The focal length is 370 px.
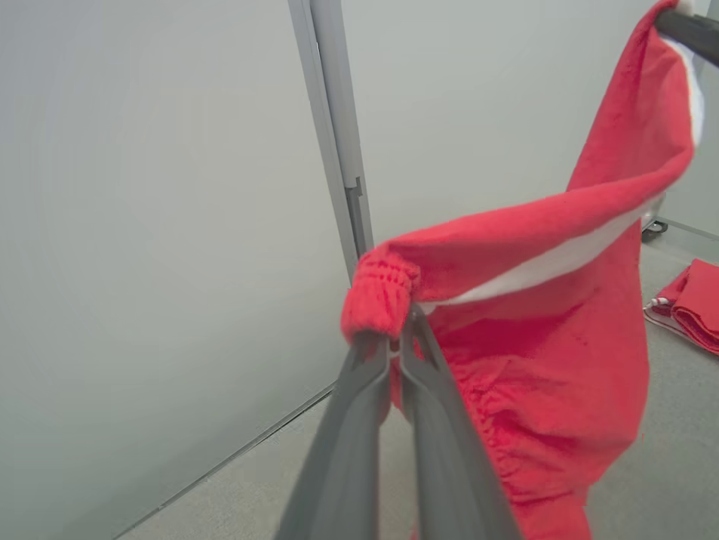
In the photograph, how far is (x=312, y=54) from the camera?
0.536 meters

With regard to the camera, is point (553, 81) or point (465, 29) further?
point (553, 81)

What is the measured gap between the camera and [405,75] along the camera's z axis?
1.783 ft

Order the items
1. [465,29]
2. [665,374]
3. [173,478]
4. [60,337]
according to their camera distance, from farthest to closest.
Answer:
[173,478], [465,29], [60,337], [665,374]

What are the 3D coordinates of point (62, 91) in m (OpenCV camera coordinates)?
(-0.295, -0.178, 0.396)

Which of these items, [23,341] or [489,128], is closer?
[23,341]

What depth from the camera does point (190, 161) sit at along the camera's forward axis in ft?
1.620

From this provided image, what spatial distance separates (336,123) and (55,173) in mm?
360

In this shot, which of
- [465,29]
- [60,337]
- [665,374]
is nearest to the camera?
[665,374]

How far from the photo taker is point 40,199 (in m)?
0.415

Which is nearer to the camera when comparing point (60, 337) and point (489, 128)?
point (60, 337)

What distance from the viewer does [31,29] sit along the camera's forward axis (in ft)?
1.196

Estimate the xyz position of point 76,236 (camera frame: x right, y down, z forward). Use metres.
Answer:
(-0.319, -0.037, 0.447)

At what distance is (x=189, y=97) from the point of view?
0.468 metres

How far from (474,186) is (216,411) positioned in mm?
619

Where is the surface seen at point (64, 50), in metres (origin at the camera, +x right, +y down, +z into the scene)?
(-0.286, -0.213, 0.385)

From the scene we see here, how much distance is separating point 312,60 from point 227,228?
10.47 inches

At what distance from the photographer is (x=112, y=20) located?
1.309ft

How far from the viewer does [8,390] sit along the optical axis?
0.453 m

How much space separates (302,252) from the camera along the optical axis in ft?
2.150

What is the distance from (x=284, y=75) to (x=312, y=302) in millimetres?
375

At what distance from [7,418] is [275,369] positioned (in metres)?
0.364

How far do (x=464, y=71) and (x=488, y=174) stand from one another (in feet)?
0.638
